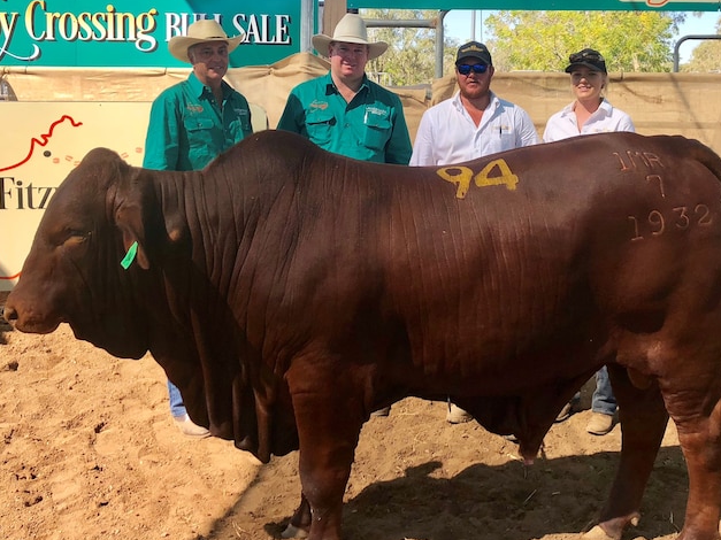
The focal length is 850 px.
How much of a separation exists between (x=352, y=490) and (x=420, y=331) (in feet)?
4.60

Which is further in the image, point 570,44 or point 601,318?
point 570,44

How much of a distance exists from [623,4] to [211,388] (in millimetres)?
6663

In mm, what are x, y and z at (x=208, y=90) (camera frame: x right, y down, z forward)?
(-828, -985, 4686)

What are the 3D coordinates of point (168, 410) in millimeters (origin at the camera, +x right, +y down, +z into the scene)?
(-1193, 878, 5361)

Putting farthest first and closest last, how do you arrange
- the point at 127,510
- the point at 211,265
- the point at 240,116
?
1. the point at 240,116
2. the point at 127,510
3. the point at 211,265

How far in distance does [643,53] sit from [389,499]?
31.8 m

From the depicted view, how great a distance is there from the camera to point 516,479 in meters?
4.37

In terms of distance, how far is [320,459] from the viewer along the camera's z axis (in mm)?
3217

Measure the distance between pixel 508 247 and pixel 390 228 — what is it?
46 cm

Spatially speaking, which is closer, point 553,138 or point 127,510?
point 127,510

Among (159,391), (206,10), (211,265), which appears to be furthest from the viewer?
(206,10)

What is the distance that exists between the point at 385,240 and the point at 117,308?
1046 millimetres

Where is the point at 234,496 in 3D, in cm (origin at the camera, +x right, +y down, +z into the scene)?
(-62, 112, 423)

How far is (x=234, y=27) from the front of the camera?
435 inches

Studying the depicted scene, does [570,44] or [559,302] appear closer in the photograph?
[559,302]

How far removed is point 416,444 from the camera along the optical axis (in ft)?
15.8

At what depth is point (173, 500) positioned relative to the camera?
4.17 meters

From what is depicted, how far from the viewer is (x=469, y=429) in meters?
5.03

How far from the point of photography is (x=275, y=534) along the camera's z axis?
12.6 feet

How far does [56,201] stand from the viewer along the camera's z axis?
3202mm

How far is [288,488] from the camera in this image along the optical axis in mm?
4304

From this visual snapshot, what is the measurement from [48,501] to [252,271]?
1.82 meters
